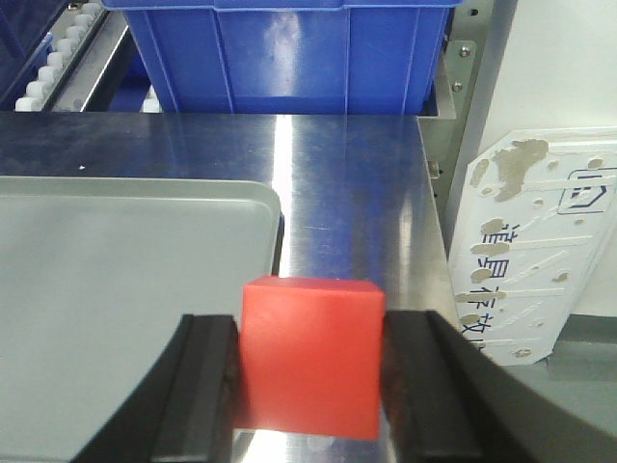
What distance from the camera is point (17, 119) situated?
572 millimetres

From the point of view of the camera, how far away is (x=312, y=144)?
51.5 cm

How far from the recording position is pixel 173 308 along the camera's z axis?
35.2 centimetres

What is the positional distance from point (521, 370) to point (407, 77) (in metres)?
0.964

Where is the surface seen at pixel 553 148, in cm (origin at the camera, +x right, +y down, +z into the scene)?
(41.3, -11.2, 81.1)

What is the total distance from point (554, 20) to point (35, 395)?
2.514 ft

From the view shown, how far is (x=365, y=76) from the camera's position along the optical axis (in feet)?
1.752

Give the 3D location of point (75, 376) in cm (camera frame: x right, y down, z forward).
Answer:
(-15.2, 10.6, 31.4)

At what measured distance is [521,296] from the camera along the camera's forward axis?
1045 mm

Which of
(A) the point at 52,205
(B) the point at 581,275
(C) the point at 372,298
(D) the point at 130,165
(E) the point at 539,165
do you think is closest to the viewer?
(C) the point at 372,298

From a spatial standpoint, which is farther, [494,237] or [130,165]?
[494,237]

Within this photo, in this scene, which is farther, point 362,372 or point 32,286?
point 32,286

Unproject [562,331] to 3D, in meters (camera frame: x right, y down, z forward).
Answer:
(0.635, 0.292, 1.205)

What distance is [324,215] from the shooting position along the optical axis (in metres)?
0.430

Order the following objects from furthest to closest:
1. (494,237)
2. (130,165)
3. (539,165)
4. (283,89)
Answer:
1. (494,237)
2. (539,165)
3. (283,89)
4. (130,165)

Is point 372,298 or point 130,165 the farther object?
point 130,165

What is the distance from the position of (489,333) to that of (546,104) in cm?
57.7

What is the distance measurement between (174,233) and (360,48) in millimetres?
274

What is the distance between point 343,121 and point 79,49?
0.460 m

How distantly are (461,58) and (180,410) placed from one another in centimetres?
65.6

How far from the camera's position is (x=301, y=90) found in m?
0.553

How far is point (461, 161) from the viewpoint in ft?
2.752

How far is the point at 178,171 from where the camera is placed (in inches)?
19.06
